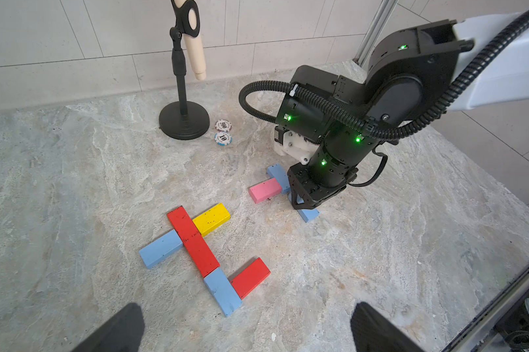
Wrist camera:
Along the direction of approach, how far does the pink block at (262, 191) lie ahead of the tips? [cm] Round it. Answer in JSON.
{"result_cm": 31}
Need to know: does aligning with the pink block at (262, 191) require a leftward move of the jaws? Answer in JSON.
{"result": false}
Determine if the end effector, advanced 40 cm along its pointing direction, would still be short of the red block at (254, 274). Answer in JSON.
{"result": false}
